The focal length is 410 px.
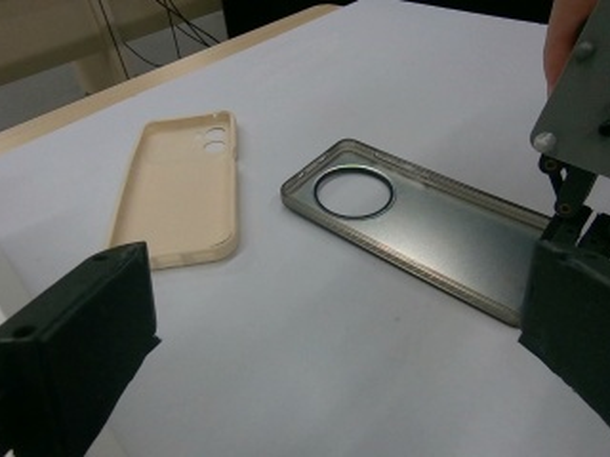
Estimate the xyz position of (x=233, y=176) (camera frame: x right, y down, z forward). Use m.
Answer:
(-0.051, -0.038, 0.296)

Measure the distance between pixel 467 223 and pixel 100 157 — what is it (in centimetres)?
29.2

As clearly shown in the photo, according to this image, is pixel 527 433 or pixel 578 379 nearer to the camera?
pixel 578 379

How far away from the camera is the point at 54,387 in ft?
0.198

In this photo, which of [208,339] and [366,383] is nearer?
[366,383]

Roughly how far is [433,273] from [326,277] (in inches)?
2.31

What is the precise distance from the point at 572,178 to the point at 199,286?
0.628 feet

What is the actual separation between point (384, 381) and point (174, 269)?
0.439ft

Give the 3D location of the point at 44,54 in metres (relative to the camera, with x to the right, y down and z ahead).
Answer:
(-0.905, -0.607, 1.417)

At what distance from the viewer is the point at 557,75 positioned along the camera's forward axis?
178mm

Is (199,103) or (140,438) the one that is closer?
(140,438)

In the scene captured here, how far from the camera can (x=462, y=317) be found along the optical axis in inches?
8.12

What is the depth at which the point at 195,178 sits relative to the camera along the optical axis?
0.308 meters

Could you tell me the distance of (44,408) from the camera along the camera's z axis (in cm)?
6.0

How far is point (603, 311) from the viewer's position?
7.2 cm

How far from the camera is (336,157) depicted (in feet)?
1.038

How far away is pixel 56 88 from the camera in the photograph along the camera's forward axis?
6.967 feet

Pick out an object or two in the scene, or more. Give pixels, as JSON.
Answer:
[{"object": "clear phone case", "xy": [420, 223]}]
